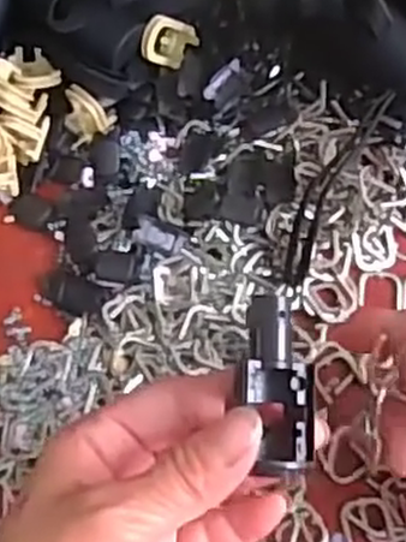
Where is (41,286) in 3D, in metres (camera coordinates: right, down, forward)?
(-0.069, 0.006, 0.371)

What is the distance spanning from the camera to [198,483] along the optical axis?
0.252 m

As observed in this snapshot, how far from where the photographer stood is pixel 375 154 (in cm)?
37.3

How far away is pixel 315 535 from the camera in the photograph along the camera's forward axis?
34.4cm

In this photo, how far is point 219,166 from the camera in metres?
0.374

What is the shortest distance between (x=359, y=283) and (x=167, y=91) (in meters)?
0.121

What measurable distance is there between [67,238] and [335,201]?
117 mm

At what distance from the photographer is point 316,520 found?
0.346 metres

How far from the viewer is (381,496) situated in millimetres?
349

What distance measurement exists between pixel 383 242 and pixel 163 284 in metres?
0.097

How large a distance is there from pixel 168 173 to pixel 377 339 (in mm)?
122

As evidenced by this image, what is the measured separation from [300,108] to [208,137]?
0.042m

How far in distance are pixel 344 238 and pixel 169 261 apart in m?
0.075

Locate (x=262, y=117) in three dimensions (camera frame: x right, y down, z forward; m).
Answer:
(0.026, -0.068, 0.377)

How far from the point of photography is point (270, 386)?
27.6cm

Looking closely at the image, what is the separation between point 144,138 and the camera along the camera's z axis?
0.387 meters

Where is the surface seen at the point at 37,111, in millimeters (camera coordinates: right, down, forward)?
(-73, -71, 378)

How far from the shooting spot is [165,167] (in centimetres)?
37.6
